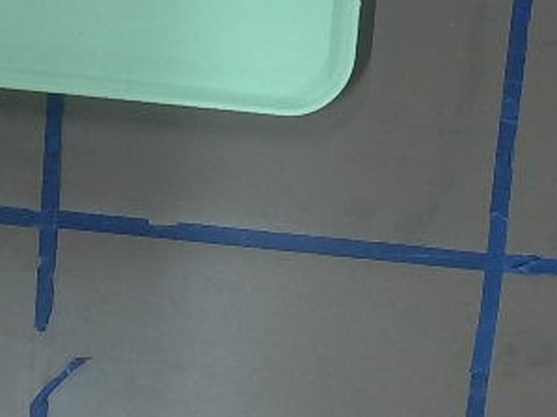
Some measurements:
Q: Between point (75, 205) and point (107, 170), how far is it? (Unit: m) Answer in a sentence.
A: A straight line from point (107, 170) to point (75, 205) would be 0.026 metres long.
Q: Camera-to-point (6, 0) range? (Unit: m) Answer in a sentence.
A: Judging by eye, point (6, 0) is 0.482 metres from the camera.
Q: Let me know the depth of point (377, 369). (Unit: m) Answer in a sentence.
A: The camera sees point (377, 369) at a depth of 0.474 metres.
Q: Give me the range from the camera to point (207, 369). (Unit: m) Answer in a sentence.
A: Looking through the camera, point (207, 369) is about 0.487 metres away.
